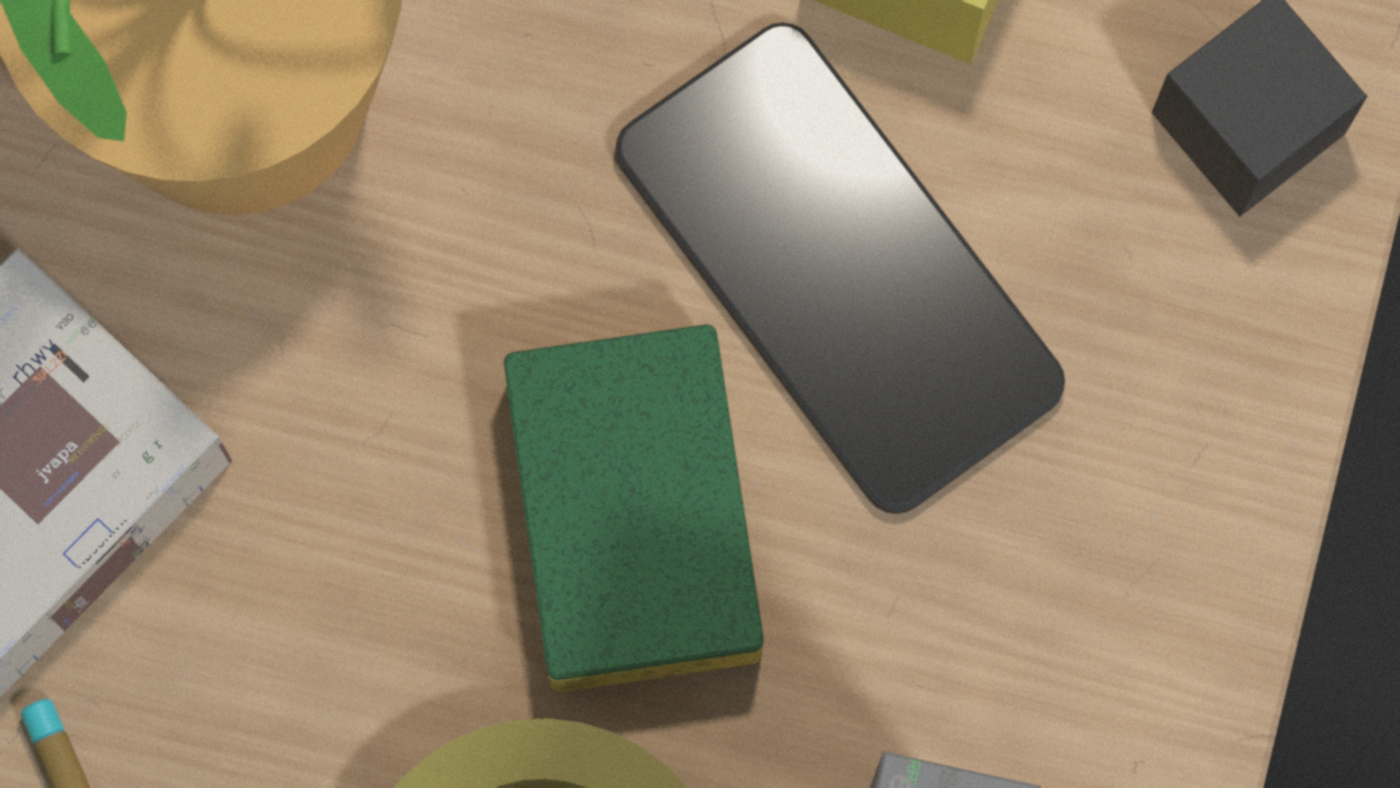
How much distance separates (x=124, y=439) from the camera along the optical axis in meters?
1.18

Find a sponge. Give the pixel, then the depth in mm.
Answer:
[633, 508], 1181 mm

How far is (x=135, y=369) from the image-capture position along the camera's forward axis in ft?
3.88

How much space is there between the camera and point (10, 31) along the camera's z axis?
113.4 cm

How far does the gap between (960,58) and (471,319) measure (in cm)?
17.0

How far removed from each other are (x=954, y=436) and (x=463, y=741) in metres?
0.17

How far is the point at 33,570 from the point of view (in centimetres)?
117.0

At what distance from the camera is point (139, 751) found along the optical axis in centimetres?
119.8

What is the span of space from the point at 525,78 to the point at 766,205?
0.281 ft

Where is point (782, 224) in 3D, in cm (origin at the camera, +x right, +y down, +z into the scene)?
(2.5, -5.1, 122.3)

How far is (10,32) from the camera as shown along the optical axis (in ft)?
3.72

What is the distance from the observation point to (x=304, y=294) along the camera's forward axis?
1.23 metres

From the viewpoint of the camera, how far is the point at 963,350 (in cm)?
121.5

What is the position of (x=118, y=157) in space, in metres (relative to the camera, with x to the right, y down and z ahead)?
(-0.162, -0.066, 1.127)

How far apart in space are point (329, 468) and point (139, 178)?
120 millimetres

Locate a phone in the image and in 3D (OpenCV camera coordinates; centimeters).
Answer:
(840, 267), at (4.2, -3.8, 122.1)
